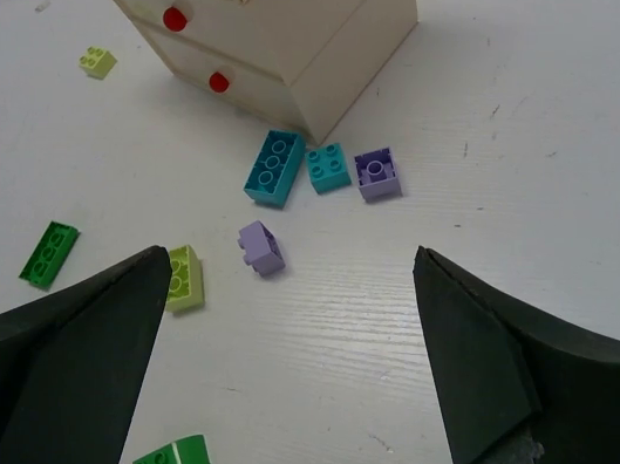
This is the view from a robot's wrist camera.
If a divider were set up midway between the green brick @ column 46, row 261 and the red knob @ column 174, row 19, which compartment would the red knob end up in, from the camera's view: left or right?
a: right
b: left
a
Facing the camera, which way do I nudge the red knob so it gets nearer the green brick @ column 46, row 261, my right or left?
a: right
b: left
a
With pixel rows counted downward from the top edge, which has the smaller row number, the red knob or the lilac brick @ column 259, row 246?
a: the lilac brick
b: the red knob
b
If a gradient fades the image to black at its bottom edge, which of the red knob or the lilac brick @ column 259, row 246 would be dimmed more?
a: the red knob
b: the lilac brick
b
